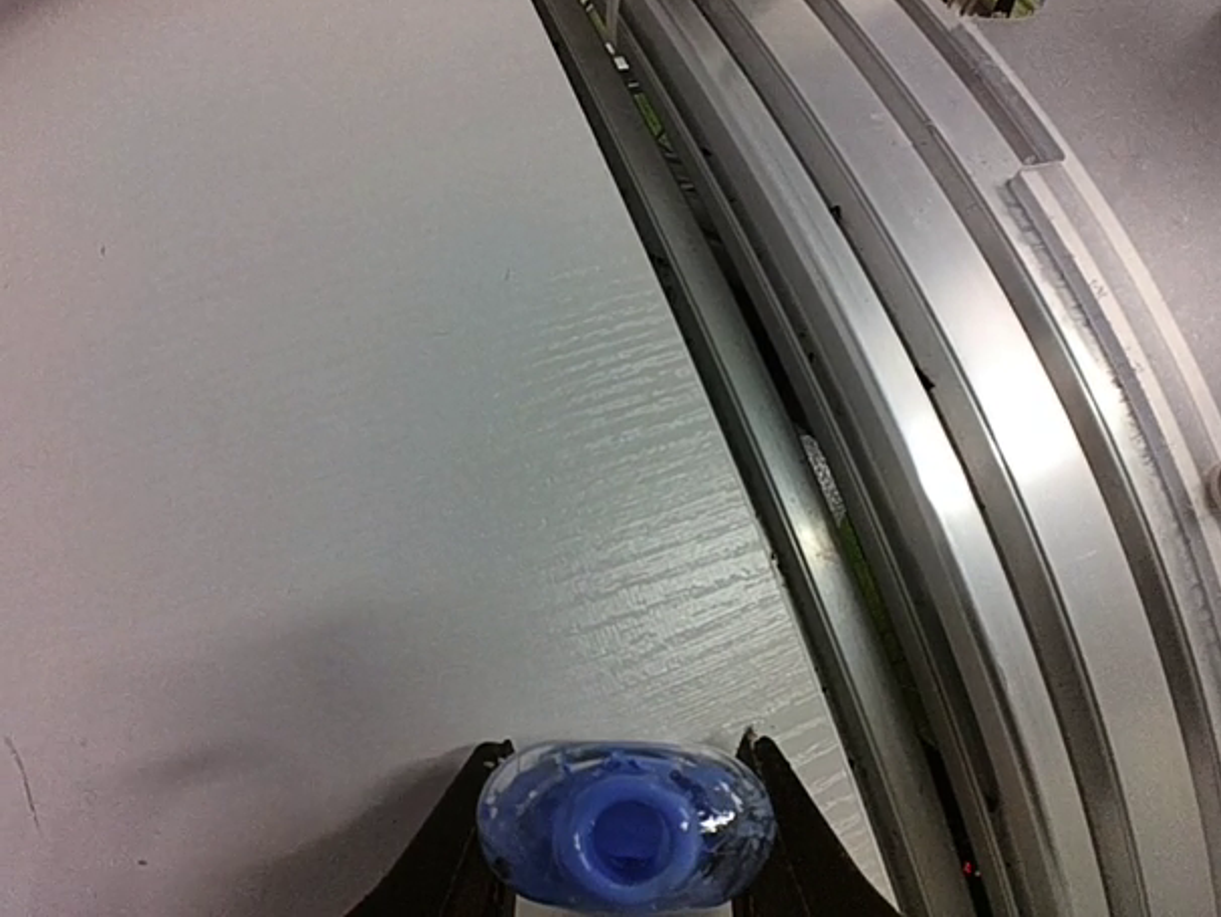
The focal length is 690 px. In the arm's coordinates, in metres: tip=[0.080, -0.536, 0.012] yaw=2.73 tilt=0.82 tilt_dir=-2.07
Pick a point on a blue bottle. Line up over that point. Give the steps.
Blue bottle: at (625, 827)
Where the gripper would land: (623, 776)
Error right in the picture ≈ -0.003 m
Error up in the picture ≈ -0.001 m
Picture right, in the arm's axes = (cos(yaw), sin(yaw)) = (cos(2.73), sin(2.73)) = (-0.916, 0.400)
Picture up, in the arm's axes = (-sin(yaw), cos(yaw)) = (-0.400, -0.916)
Move = error right · picture right + error up · picture up = -0.003 · (-0.916, 0.400) + (-0.001) · (-0.400, -0.916) = (0.003, 0.000) m
New position = tip + move = (0.080, -0.536) + (0.003, 0.000) = (0.083, -0.536) m
Length of the move = √(0.003² + 0.000²) = 0.003 m
Already lined up (within 0.02 m)? 0.003 < 0.02, so yes
